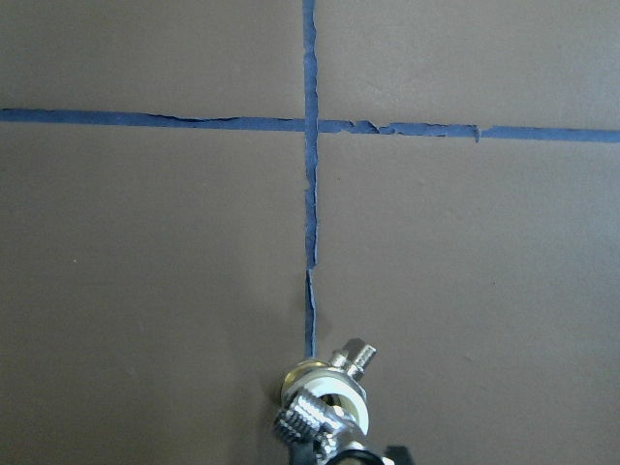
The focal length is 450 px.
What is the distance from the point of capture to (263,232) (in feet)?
1.022

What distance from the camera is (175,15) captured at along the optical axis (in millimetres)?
335

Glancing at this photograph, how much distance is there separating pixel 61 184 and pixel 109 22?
126 mm

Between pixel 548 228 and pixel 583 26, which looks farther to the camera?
pixel 583 26

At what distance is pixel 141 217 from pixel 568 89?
34.0cm

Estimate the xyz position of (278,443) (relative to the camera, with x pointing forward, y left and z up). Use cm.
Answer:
(28.7, 2.1, -13.6)

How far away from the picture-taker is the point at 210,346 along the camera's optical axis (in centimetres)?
29.5

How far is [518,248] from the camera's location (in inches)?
12.92

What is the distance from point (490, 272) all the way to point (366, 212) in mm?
99

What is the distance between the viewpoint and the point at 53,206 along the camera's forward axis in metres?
0.301

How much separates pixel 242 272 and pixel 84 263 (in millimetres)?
104

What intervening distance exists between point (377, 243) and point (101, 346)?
0.643 feet

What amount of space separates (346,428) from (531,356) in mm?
187

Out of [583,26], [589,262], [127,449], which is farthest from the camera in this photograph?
[583,26]

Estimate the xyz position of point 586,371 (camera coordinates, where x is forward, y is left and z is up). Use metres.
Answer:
(0.317, -0.195, -0.100)

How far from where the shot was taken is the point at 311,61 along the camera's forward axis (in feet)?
1.111

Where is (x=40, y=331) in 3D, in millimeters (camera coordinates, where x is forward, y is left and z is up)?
(286, 174, -65)

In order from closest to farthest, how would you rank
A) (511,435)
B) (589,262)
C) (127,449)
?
(127,449) → (511,435) → (589,262)

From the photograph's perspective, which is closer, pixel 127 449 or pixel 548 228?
pixel 127 449

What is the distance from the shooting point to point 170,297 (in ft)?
0.978

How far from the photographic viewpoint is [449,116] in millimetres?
341

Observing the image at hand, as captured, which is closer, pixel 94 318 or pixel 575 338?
pixel 94 318

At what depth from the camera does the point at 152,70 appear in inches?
12.80
